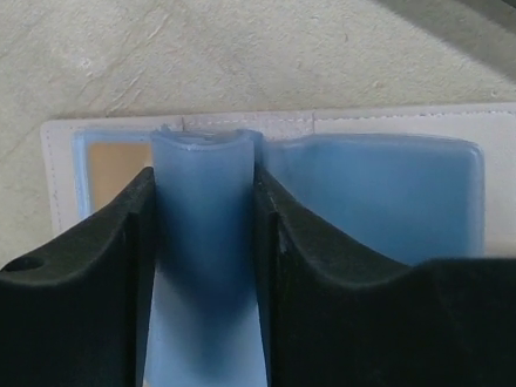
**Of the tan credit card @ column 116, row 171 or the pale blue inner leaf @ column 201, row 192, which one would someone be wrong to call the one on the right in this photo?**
the tan credit card

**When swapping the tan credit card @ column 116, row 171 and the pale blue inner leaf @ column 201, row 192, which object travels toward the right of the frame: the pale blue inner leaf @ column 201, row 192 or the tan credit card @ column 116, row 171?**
the tan credit card

